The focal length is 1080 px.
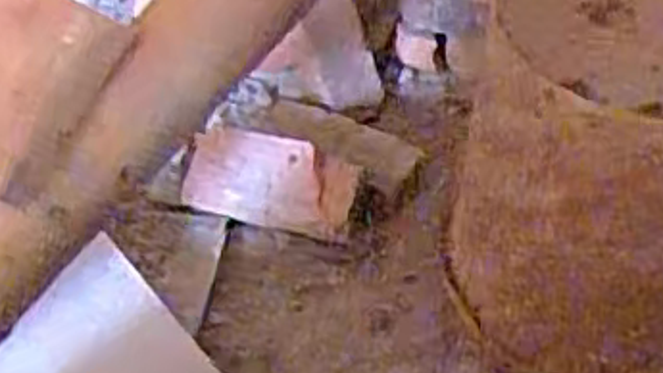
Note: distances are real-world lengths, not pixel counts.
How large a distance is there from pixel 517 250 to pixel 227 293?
305mm

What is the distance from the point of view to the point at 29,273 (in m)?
0.535

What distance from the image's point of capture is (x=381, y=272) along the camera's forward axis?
3.641 feet

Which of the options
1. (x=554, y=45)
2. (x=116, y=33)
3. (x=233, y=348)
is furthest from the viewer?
(x=554, y=45)

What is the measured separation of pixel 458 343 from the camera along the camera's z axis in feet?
3.504

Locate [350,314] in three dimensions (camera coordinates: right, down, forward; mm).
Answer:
(20, 130, 1106)

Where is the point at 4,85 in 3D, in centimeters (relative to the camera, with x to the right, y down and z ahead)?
(-15.8, -4.9, 52.7)

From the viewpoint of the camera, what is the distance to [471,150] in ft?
3.973

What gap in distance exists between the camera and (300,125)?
1.274m

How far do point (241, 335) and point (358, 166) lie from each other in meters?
0.258

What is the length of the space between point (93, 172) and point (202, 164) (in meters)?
0.631

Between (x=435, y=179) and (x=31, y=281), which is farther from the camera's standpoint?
(x=435, y=179)

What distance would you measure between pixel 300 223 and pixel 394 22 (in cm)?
32.0

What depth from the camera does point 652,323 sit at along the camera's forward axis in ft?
3.484

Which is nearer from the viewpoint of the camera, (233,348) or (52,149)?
(52,149)

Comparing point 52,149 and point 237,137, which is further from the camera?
point 237,137

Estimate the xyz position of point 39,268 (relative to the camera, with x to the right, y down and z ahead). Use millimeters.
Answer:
(-143, 40, 537)

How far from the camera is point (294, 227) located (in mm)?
1135

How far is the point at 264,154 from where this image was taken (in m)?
1.143

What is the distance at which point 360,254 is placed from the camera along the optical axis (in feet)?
3.680

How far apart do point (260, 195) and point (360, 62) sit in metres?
0.214

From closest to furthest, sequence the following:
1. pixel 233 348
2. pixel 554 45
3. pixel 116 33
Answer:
pixel 116 33, pixel 233 348, pixel 554 45

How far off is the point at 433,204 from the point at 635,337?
0.247 meters
